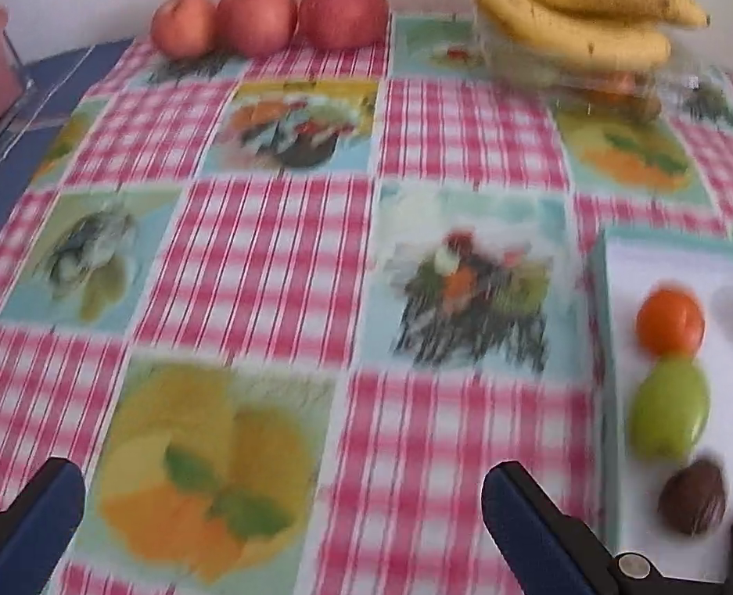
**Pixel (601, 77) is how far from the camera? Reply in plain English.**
From where the picture was taken, pixel (601, 77) is about 292mm away.

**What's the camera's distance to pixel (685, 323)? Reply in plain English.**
Pixel (685, 323) appears at a camera distance of 197mm.

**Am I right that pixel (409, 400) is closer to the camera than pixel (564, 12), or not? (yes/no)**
yes

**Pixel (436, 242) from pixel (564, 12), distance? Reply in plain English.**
Pixel (436, 242) and pixel (564, 12) are 229mm apart.

